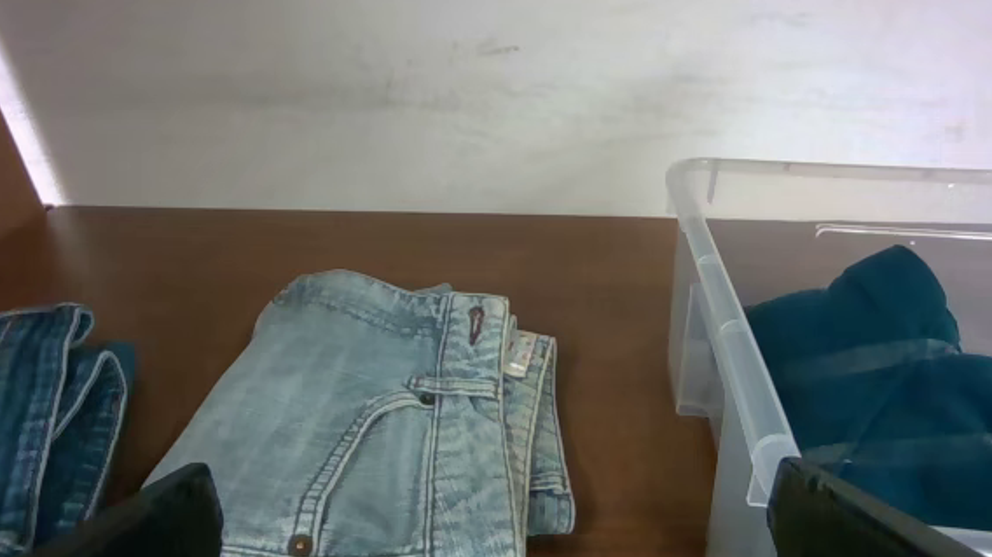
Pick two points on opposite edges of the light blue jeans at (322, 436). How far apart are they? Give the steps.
Actual size ≈ 19.7 cm
Endpoints: (180, 436), (559, 436)
Size in the image = 559 - 180 = 379 px
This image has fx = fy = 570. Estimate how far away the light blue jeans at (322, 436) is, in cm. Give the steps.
Distance = focal length × actual size / size in the image = 570 × 19.7 / 379 = 29.6 cm
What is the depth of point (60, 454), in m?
0.280
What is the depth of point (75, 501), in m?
0.264
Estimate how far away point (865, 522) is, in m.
0.072
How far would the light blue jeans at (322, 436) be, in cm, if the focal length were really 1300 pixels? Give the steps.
Distance = focal length × actual size / size in the image = 1300 × 19.7 / 379 = 67.6 cm
